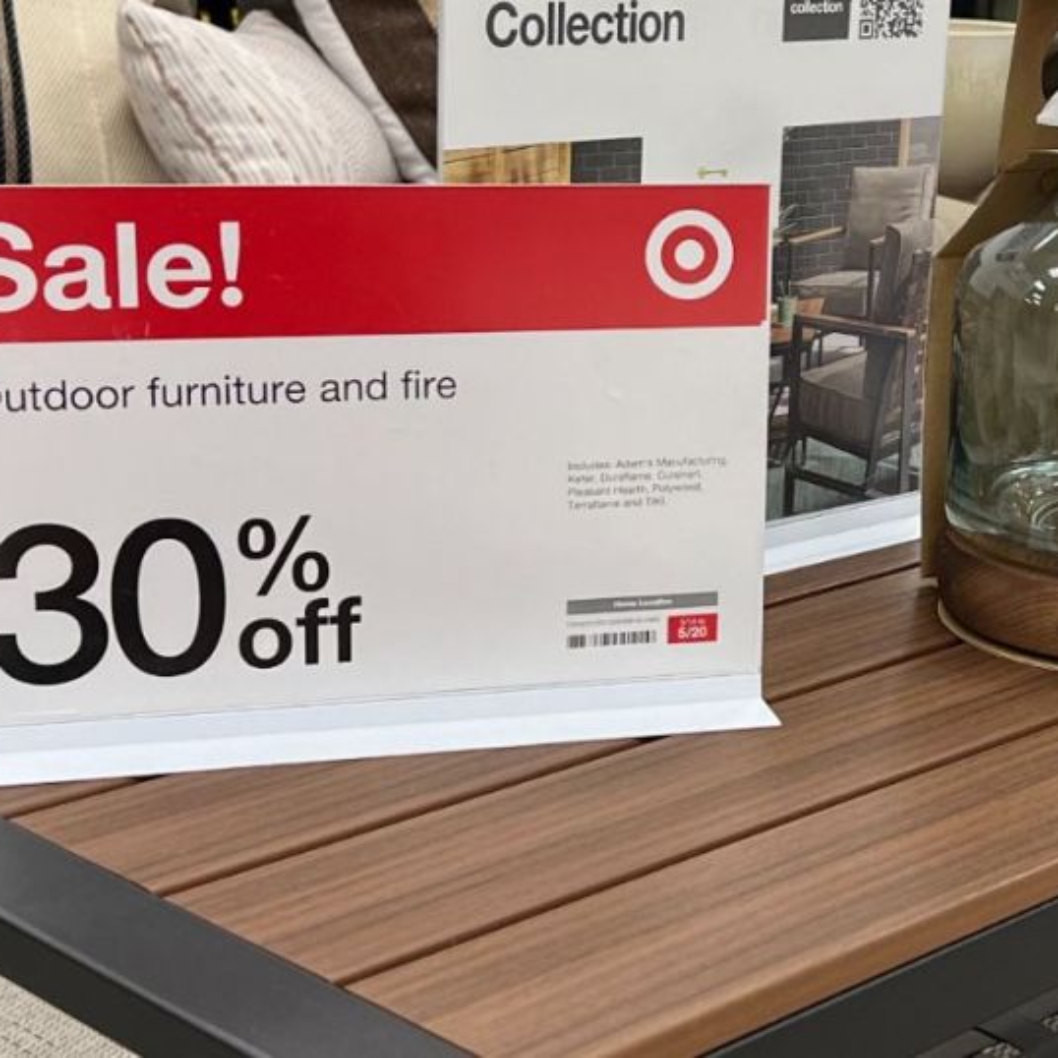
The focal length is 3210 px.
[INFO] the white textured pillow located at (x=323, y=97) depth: 242.4cm.
